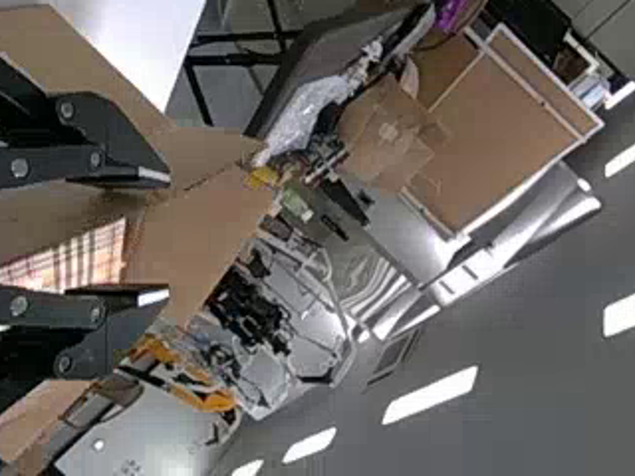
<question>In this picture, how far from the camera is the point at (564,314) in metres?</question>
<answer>Roughly 3.13 m.</answer>
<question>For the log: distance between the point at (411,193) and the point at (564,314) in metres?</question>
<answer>I'd say 1.48 m.</answer>
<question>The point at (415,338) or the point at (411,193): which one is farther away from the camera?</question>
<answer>The point at (415,338), by depth.</answer>
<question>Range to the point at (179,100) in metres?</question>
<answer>Depth: 2.26 m.</answer>
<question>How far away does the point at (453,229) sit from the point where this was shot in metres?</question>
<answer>Somewhere near 3.40 m.</answer>
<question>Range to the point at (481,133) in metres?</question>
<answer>Close to 2.89 m.</answer>
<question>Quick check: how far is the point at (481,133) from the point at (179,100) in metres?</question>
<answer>Best guess: 1.95 m.</answer>
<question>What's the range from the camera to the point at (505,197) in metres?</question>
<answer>About 3.06 m from the camera.</answer>
